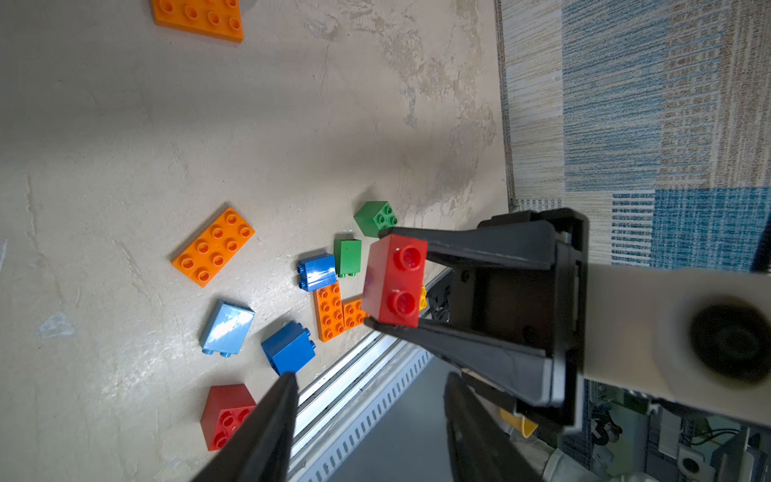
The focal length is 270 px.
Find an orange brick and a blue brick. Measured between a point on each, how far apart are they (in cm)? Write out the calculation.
Orange brick: at (213, 250), depth ~ 23.2 cm
Blue brick: at (290, 348), depth ~ 26.2 cm
Difference across the image ~ 10.8 cm
Depth difference = 26.2 - 23.2 = 3.0 cm
Total distance = sqrt(difference across the image**2 + depth difference**2) = sqrt(10.8**2 + 3.0**2) = 11.2 cm
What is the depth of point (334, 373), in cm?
33.7
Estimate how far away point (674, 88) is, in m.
0.449
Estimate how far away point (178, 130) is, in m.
0.219
